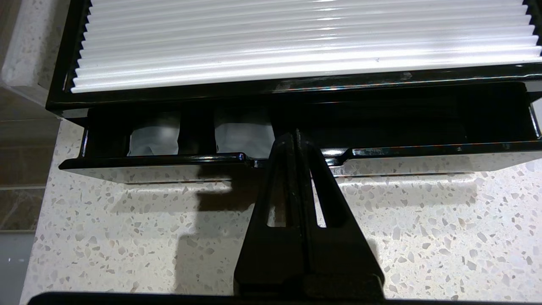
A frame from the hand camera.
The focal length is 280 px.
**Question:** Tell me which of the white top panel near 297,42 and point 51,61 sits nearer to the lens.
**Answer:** white top panel near 297,42

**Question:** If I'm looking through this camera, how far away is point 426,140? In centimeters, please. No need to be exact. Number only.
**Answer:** 15

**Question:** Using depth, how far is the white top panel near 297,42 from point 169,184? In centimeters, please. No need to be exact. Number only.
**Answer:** 11

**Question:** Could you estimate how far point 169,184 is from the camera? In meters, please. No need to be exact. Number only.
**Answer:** 0.17

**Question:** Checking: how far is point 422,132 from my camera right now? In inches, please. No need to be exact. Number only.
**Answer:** 6

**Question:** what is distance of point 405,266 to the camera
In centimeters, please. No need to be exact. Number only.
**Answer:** 15

